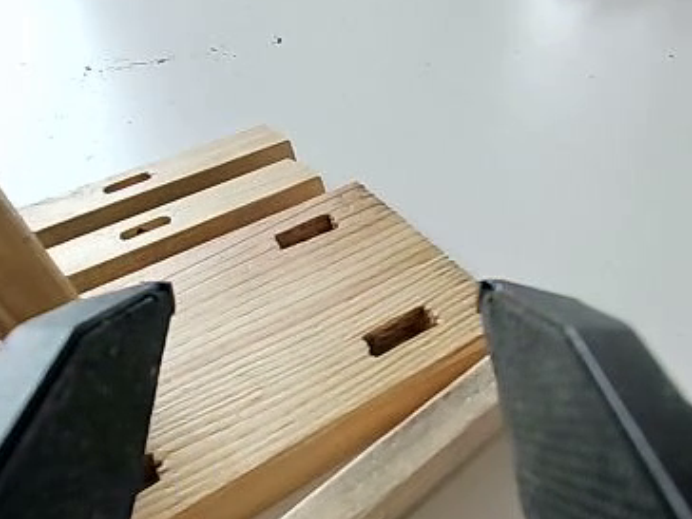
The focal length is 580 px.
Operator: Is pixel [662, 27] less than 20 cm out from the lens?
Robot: no
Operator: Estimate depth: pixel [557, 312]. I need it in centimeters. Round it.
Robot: 8 cm
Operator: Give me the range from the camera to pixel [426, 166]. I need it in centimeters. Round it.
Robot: 37 cm
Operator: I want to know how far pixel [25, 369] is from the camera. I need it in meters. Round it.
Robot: 0.07 m
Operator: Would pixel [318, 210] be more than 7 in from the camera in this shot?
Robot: yes
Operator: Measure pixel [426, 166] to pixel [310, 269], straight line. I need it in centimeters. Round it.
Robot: 14 cm
